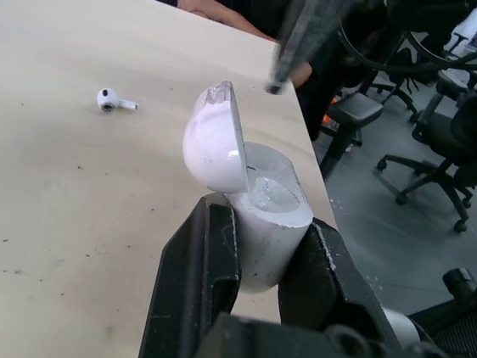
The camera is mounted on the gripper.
If they were exactly equal in size, which would fill less of the frame: the lid or the seated earbud at [107, 99]?
The seated earbud.
Suppose a sound pulse were emitted from the camera. Which would it hit sooner, the seated earbud at [107, 99] or the lid?
The lid.
If a person looks straight into the lens, is the seated earbud at [107, 99] on their left side relative to the lid?
No.
Cropping away the half of the image without the seated earbud at [107, 99], which half would be kept, left or right?
Left.
